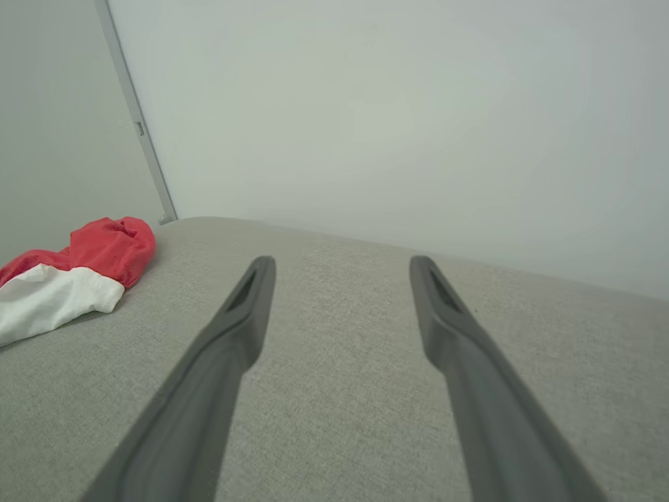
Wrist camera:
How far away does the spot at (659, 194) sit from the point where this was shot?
16.7 inches.
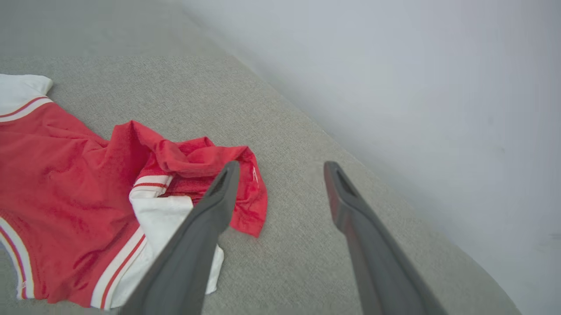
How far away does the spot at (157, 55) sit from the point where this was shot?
14.4 inches.
